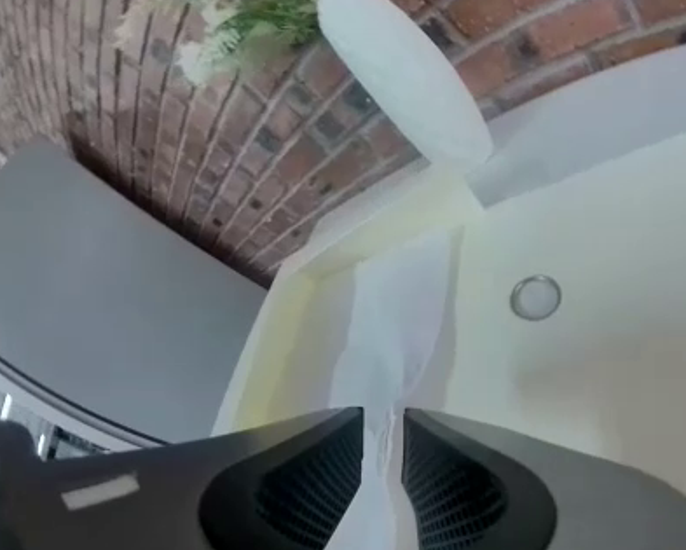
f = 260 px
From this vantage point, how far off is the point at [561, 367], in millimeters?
around 97 millimeters
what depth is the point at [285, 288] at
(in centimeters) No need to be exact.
around 29 centimeters
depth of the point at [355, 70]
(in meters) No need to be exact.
around 0.20 meters
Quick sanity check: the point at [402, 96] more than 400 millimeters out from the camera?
no
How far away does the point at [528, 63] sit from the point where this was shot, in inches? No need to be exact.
around 8 inches
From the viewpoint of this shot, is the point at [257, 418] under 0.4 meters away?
yes
